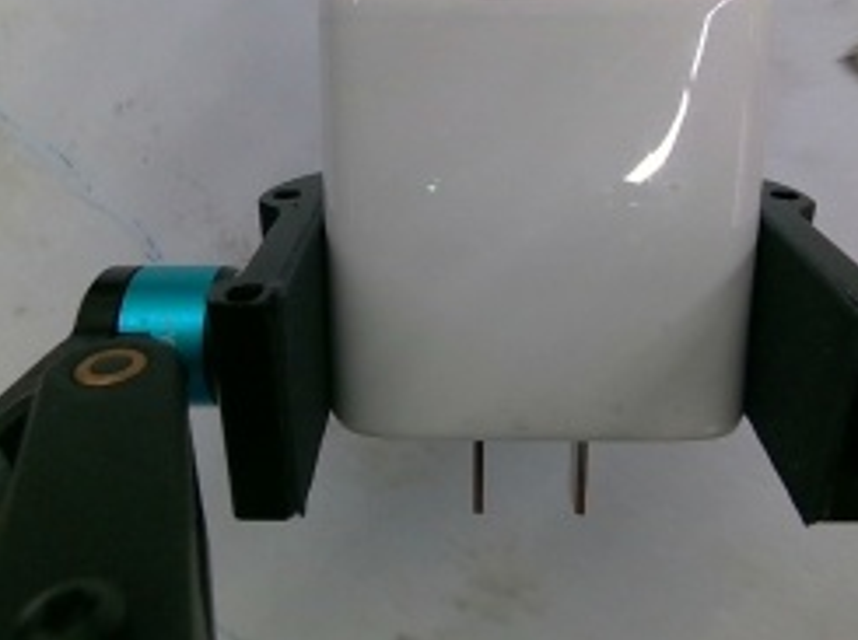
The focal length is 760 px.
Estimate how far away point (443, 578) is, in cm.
15.4
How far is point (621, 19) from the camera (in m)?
0.08
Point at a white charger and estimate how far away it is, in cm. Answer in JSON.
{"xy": [544, 127], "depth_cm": 8.3}
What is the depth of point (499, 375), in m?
0.09
